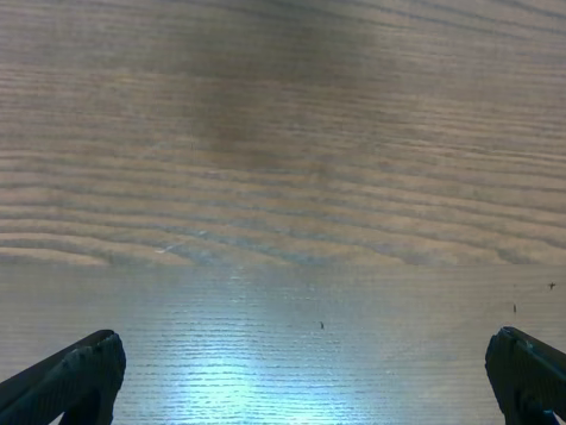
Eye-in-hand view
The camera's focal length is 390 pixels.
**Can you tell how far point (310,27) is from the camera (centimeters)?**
30.2

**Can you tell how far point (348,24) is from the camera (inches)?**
12.0

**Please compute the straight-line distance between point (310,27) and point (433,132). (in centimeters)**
12.8

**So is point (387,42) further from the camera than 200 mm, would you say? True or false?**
true

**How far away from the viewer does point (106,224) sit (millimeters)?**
286

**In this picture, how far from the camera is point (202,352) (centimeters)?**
28.6

